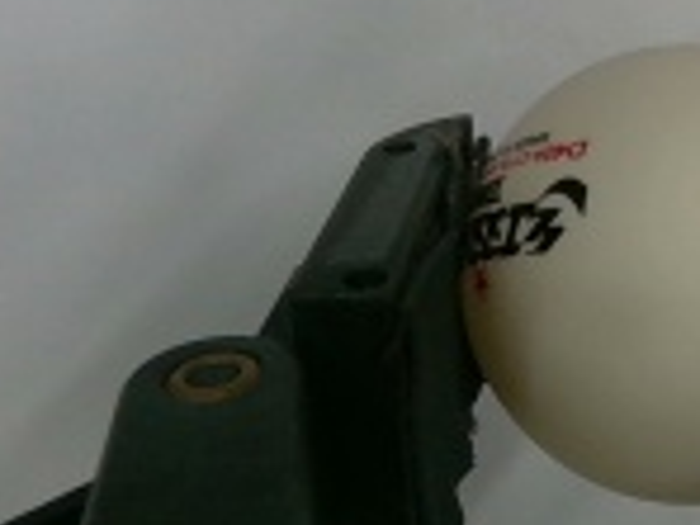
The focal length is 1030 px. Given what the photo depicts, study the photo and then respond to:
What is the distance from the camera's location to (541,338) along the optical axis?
7.3 cm

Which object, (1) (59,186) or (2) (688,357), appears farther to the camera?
(1) (59,186)

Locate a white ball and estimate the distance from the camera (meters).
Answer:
(692,281), 0.066 meters

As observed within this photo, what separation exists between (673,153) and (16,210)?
0.135m

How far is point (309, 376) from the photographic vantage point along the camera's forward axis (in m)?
0.068

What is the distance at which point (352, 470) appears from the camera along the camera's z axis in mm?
70

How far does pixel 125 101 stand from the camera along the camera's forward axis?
7.11 inches

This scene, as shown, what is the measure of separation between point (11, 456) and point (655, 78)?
5.23 inches

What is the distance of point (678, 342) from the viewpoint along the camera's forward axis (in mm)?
67

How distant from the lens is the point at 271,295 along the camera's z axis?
0.569 ft

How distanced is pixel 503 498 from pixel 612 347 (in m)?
0.101

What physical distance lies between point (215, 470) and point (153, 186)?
4.92 inches

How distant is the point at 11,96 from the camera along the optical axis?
183mm

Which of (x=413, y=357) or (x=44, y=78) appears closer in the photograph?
(x=413, y=357)

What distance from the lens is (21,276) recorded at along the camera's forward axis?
18.0 centimetres

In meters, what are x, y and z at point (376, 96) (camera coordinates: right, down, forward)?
(0.005, -0.028, 0.174)

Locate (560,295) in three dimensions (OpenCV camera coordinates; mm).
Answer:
(15, 2, 71)

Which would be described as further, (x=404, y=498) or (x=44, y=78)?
(x=44, y=78)
